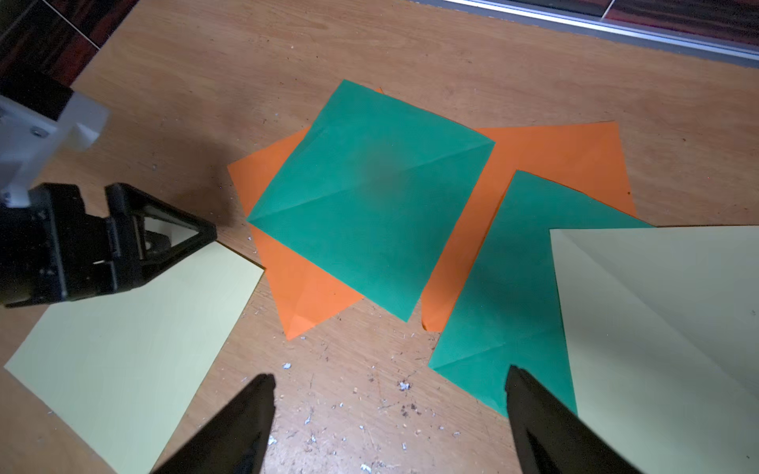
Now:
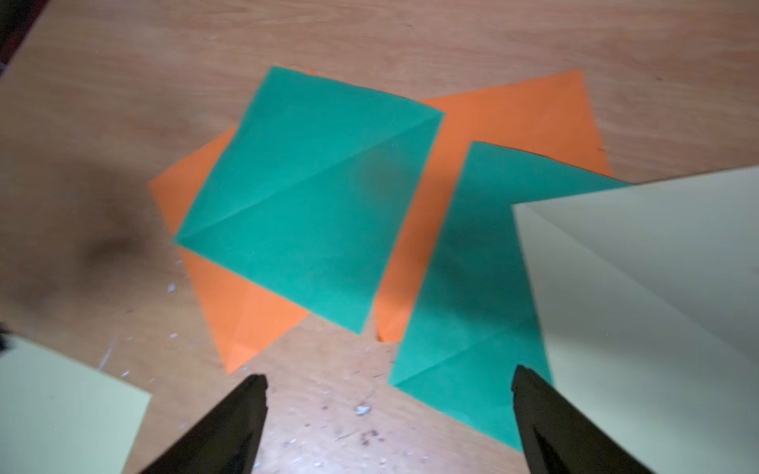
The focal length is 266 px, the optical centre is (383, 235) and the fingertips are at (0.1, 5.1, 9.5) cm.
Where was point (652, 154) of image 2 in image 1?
[673, 203]
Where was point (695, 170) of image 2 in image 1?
[709, 222]
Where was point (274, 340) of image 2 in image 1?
[331, 316]
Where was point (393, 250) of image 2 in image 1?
[441, 254]
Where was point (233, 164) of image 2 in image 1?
[304, 160]
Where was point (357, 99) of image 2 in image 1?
[418, 119]
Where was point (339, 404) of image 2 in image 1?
[384, 379]
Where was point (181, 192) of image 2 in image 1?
[256, 178]
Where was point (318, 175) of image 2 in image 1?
[380, 181]
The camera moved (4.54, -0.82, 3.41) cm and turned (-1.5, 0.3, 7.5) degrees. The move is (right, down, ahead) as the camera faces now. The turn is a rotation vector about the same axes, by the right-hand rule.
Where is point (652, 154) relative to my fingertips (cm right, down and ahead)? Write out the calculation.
In image 1: (673, 203)
Lens distortion: small
With the camera's turn undone = (673, 203) rotated by (1.5, -0.3, -7.5) degrees = (664, 159)
Disparity in x = 664 - 652 = 12 px
Pixels from centre = 664 - 383 = 281 px
Depth = (focal length * move right - pixels from centre * move ahead) / disparity = (266 * 4.54 - 281 * 3.41) / 12 = (1207.64 - 958.21) / 12 = 249.43 / 12 = 20.8 cm
Right of the camera: about 21.1 cm
Down from the camera: about -5.9 cm
From the fingertips = (right, down, depth) - fingertips = (21.1, -5.9, 20.8) - (0.1, 5.1, 9.5) = (21.0, -11.0, 11.3) cm
If I closed now, would that point be between the fingertips? no
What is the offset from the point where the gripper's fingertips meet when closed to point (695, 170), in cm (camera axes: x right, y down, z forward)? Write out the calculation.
In image 1: (709, 222)
Lens distortion: small
With the camera's turn undone = (709, 222) rotated by (1.5, -0.3, -7.5) degrees = (702, 173)
Disparity in x = 702 - 695 = 7 px, too small to triangulate
Depth by eye: about 19.6 cm
Right of the camera: about 23.1 cm
Down from the camera: about -4.5 cm
From the fingertips = (right, down, depth) - fingertips = (23.1, -4.5, 19.6) - (0.1, 5.1, 9.5) = (23.0, -9.6, 10.1) cm
If I closed now, would that point be between the fingertips? no
